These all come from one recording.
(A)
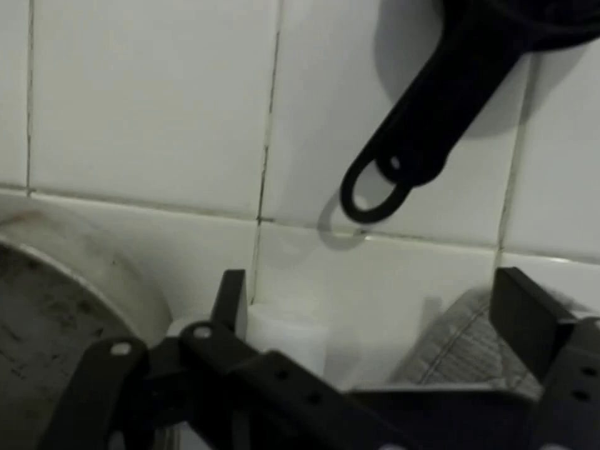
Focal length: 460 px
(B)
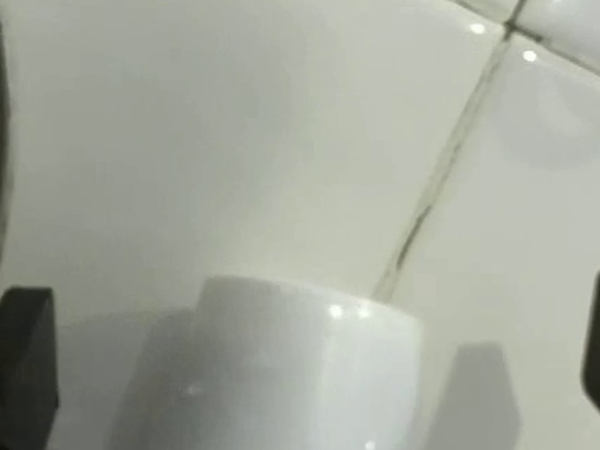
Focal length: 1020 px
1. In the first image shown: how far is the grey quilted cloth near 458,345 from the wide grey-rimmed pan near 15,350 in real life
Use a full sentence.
The distance from the wide grey-rimmed pan near 15,350 to the grey quilted cloth near 458,345 is 0.214 metres.
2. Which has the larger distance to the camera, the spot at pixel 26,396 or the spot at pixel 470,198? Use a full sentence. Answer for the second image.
As for the spot at pixel 26,396 and the spot at pixel 470,198, the farther away is the spot at pixel 470,198.
